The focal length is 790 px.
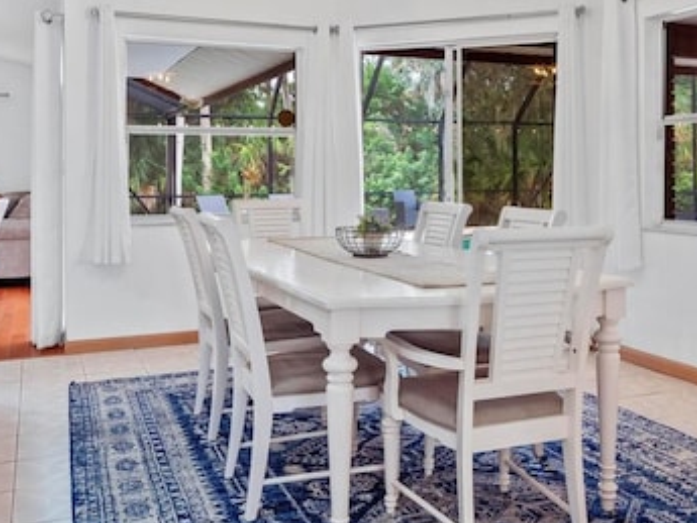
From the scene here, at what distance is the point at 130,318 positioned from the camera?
496 centimetres

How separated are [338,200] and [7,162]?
570 cm

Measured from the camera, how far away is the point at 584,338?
2.15m

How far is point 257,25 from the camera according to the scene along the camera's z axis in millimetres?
5064

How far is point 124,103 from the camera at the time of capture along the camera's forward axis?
477cm

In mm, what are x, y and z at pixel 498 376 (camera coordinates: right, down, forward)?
(390, 296, 2075)

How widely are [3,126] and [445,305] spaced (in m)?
8.49

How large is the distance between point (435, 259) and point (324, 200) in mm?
2403

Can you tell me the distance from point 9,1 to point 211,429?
4.46m

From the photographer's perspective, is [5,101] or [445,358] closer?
[445,358]

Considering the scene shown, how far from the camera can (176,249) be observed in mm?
5036

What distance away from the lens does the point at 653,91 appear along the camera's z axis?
4150 mm

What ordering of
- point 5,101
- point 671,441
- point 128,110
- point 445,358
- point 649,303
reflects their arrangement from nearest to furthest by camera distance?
1. point 445,358
2. point 671,441
3. point 649,303
4. point 128,110
5. point 5,101

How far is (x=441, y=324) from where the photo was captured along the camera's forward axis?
2139 mm

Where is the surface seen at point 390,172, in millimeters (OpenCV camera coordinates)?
(290, -607, 5326)

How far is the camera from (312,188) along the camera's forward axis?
5.15 meters

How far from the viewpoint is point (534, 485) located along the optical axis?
2.45 meters

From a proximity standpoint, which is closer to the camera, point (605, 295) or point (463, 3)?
point (605, 295)

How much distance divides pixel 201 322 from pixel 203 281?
1.40 feet

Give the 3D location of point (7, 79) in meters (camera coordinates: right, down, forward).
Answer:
(-3.94, -2.12, 9.24)

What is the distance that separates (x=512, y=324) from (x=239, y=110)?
3.64 metres

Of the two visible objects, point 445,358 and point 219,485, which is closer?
point 445,358

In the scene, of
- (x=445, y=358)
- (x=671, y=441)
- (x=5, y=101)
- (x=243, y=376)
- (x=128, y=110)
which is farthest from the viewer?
(x=5, y=101)
